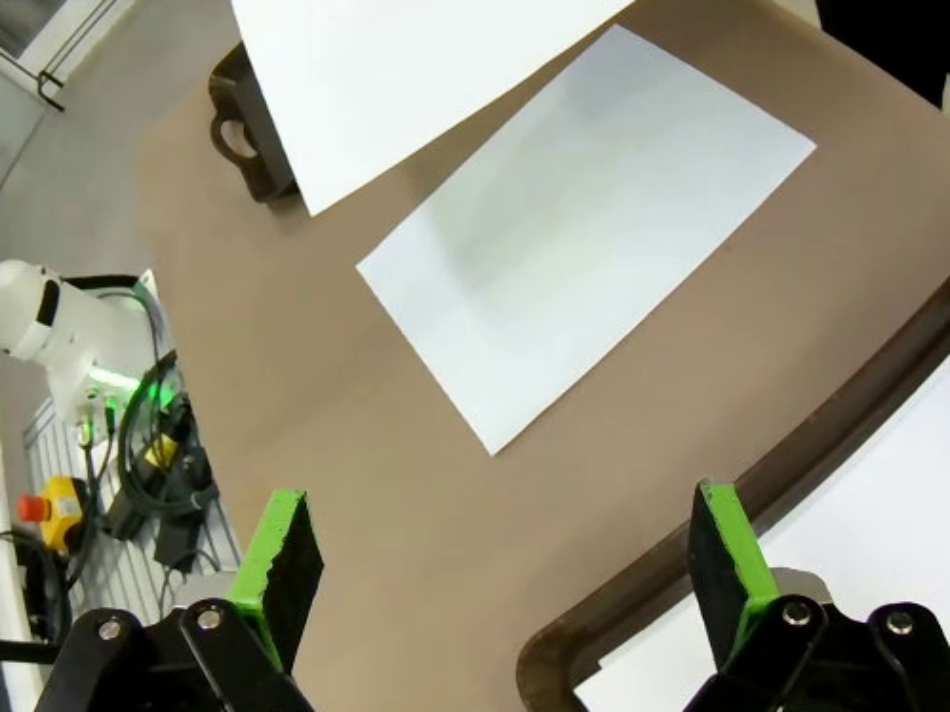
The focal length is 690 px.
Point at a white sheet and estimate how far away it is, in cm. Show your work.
Pixel: (636, 160)
Opposite edges: (426, 363), (718, 84)
Size in pixels = sqrt((718 - 426)^2 + (363 - 84)^2) = 404 px
Actual size ≈ 29.3 cm
Distance from the camera = focal length * actual size / size in pixels = 690 * 29.3 / 404 = 50.0 cm
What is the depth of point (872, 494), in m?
0.318
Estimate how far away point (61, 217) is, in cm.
282.5
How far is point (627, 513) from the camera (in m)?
0.381
